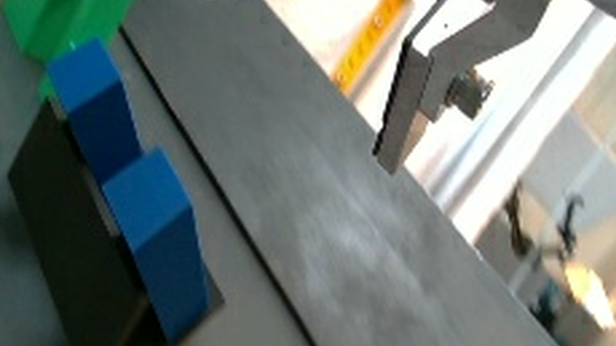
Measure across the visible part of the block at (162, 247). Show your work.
Real size ≈ 3.0 cm
Opposite edges: (135, 259), (194, 234)
Apparent size = √((194 − 135)² + (259 − 234)²) = 64 px
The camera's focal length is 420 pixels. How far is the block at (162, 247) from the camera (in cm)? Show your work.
Distance from the camera = focal length × real size ÷ apparent size = 420 × 3.0 ÷ 64 = 19.7 cm
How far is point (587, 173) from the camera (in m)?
2.274
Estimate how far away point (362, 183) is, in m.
0.487
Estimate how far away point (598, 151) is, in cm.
225.4
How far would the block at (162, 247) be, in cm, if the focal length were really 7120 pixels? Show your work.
Distance from the camera = focal length × real size ÷ apparent size = 7120 × 3.0 ÷ 64 = 333.8 cm
